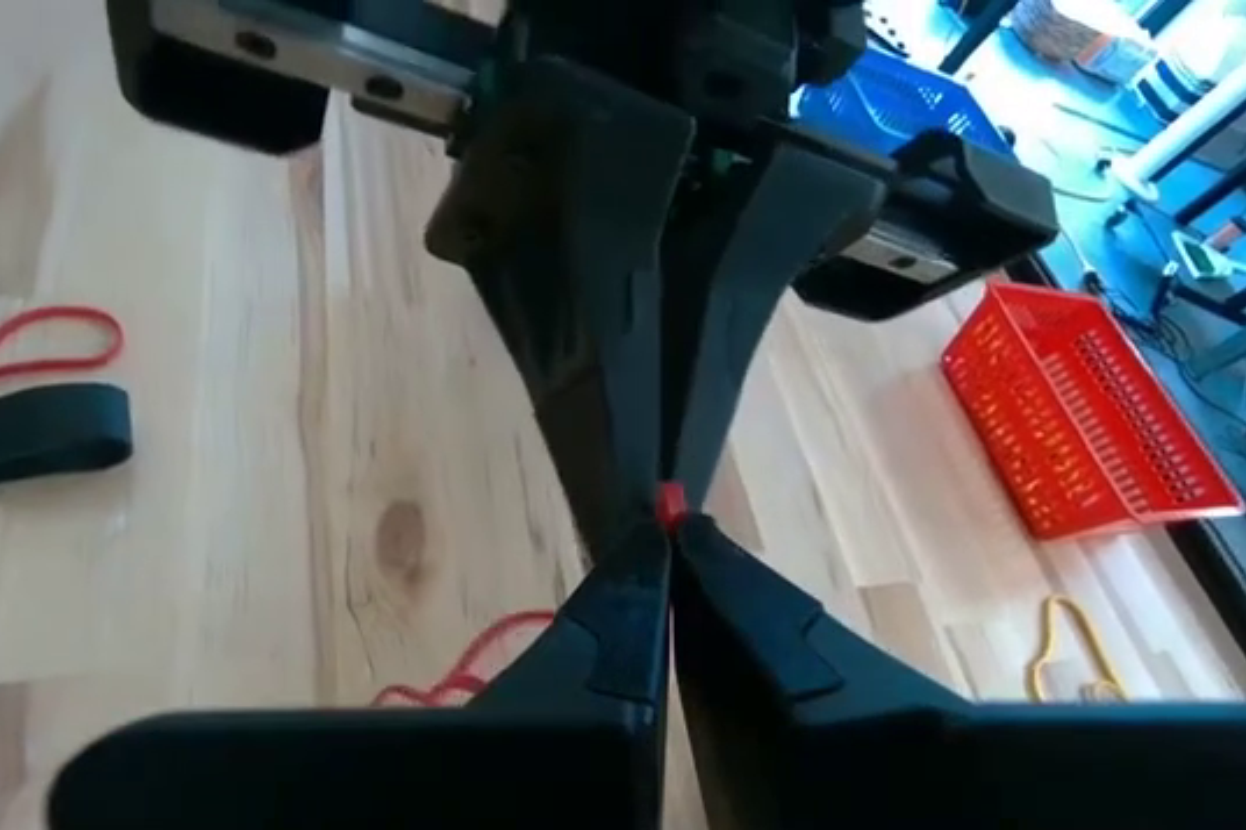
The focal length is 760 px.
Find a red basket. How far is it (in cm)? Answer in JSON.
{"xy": [1051, 328], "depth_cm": 48.1}
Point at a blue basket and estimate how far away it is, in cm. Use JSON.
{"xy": [893, 101], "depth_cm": 59.8}
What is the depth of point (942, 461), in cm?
41.3
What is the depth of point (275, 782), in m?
0.04
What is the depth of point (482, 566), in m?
0.27
